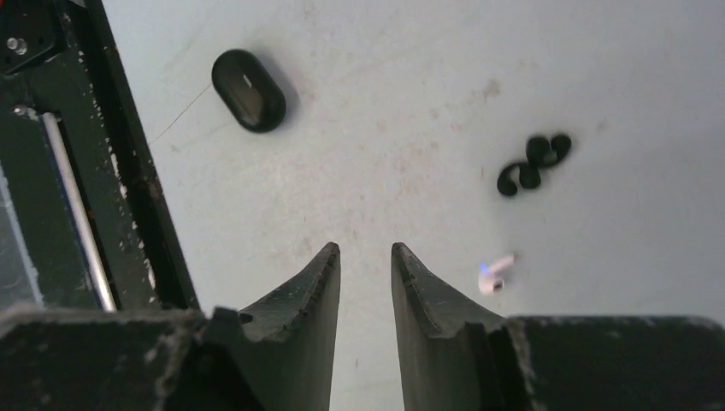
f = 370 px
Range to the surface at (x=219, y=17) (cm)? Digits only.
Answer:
28.4
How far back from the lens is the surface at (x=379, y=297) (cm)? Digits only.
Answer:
26.7
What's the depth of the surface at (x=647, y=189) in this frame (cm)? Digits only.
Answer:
22.6
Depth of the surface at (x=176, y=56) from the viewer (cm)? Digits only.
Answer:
29.4
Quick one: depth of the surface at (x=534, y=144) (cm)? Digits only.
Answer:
23.1
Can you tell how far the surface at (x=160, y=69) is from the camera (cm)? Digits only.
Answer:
29.8
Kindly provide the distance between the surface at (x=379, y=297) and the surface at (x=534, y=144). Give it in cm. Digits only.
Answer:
14.7
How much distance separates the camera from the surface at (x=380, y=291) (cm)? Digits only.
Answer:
26.7
